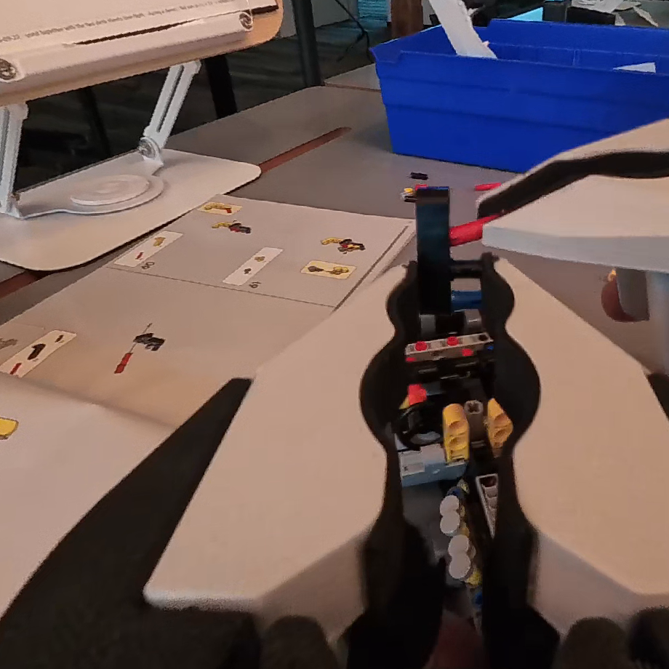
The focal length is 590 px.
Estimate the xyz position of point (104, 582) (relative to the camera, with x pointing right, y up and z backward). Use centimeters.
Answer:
(-2.3, -2.7, -7.3)

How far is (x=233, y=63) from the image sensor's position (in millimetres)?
4394

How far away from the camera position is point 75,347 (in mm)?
373

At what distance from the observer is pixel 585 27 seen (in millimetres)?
588

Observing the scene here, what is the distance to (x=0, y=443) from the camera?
0.950 ft

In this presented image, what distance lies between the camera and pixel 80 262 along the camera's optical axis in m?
0.467

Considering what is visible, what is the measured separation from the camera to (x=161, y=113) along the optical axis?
22.66 inches

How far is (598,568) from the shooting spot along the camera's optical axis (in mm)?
62

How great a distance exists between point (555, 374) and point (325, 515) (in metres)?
0.043

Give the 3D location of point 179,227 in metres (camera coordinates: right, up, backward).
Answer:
(-0.112, 0.087, -0.499)

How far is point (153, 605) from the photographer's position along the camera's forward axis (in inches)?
2.73

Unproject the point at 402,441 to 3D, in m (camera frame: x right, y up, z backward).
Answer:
(0.031, -0.042, -0.238)

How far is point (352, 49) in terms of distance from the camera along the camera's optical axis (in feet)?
14.813
